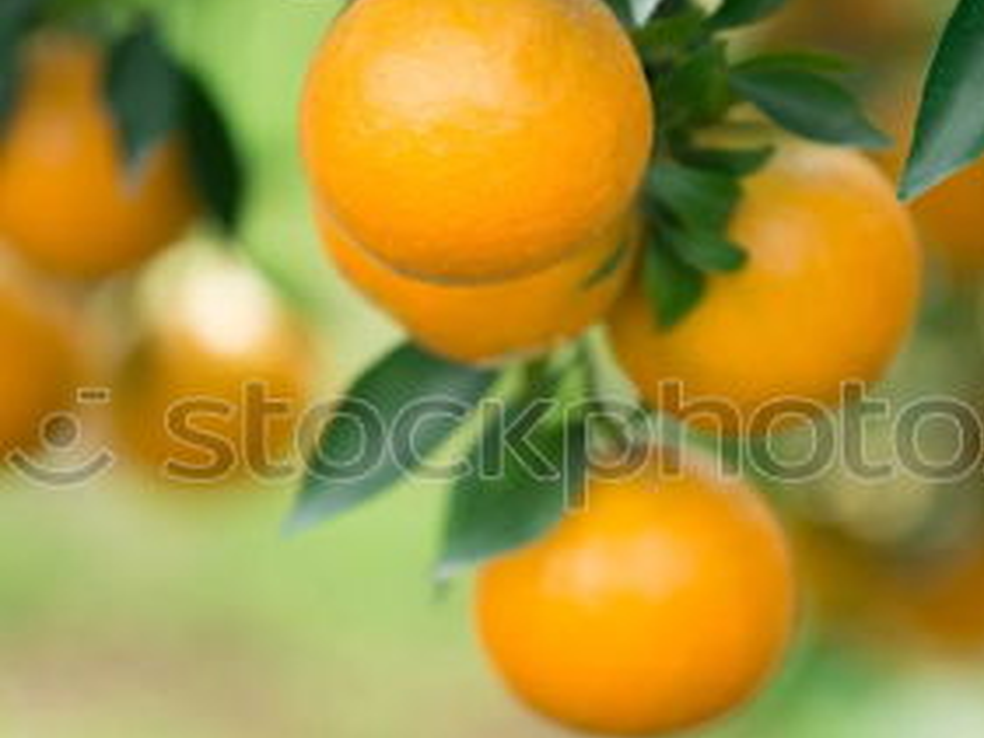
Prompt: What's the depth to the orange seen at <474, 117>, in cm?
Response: 67.8cm

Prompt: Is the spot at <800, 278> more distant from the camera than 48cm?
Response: yes

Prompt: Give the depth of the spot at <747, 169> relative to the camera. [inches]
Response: 31.1in

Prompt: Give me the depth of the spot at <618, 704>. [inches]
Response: 32.9in

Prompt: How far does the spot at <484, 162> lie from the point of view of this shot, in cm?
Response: 68.1cm

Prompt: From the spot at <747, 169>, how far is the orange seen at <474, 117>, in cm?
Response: 12.7cm

